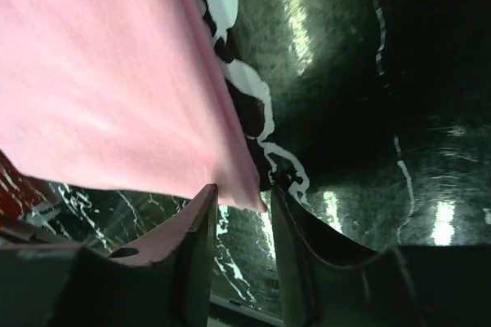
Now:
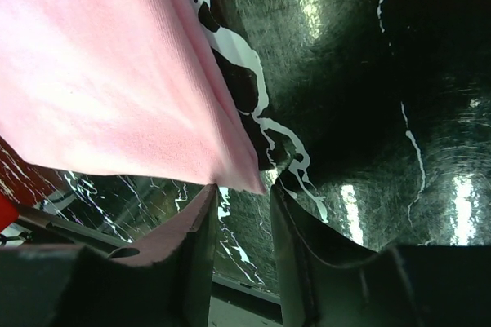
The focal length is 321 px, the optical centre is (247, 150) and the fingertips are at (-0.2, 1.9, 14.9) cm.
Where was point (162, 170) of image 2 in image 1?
[167, 186]
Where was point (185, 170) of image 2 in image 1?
[189, 186]
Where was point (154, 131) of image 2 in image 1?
[163, 150]
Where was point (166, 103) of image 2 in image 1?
[178, 125]
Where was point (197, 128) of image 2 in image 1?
[205, 149]
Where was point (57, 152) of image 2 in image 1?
[58, 165]
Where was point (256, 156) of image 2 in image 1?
[258, 177]
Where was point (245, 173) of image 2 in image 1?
[248, 191]
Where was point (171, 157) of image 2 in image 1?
[177, 175]
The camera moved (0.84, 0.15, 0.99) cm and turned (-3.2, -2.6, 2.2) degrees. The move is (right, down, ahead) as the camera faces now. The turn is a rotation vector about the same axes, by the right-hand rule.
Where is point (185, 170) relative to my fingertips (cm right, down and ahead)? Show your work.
In image 1: (189, 186)
Lens distortion: small
Corrected for the turn = (189, 186) rotated by (3.2, 2.6, -2.2) degrees = (205, 170)
Shift in x = 205 − 185 = 20 px
Pixels from centre = 205 − 247 = -42 px
Depth = (focal length × move right − pixels from centre × move ahead) / shift = (321 × 0.84 − (-42) × 0.99) / 20 = (269.64 − (-41.58)) / 20 = 311.22 / 20 = 15.6 cm
Right of the camera = (x − centre x) × depth / focal length = (185 − 247) × 15.6 / 321 = -3.0 cm
Down from the camera = (y − centre y) × depth / focal length = (170 − 150) × 15.6 / 321 = 1.0 cm
From the fingertips = (right, down, depth) − fingertips = (-3.0, 1.0, 15.6) − (-0.2, 1.9, 14.9) = (-2.8, -0.9, 0.7) cm
Would closing now pinch that exact spot? maybe
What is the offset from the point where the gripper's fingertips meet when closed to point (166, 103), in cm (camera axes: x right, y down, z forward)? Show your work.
In image 1: (178, 125)
Lens distortion: small
Corrected for the turn = (178, 125) rotated by (3.2, 2.6, -2.2) degrees = (192, 110)
Shift in x = 192 − 166 = 26 px
Pixels from centre = 192 − 247 = -55 px
Depth = (focal length × move right − pixels from centre × move ahead) / shift = (321 × 0.84 − (-55) × 0.99) / 26 = (269.64 − (-54.45)) / 26 = 324.09 / 26 = 12.5 cm
Right of the camera = (x − centre x) × depth / focal length = (166 − 247) × 12.5 / 321 = -3.2 cm
Down from the camera = (y − centre y) × depth / focal length = (103 − 150) × 12.5 / 321 = -1.8 cm
From the fingertips = (right, down, depth) − fingertips = (-3.2, -1.8, 12.5) − (-0.2, 1.9, 14.9) = (-3.0, -3.7, -2.4) cm
Would closing now pinch that exact spot? no
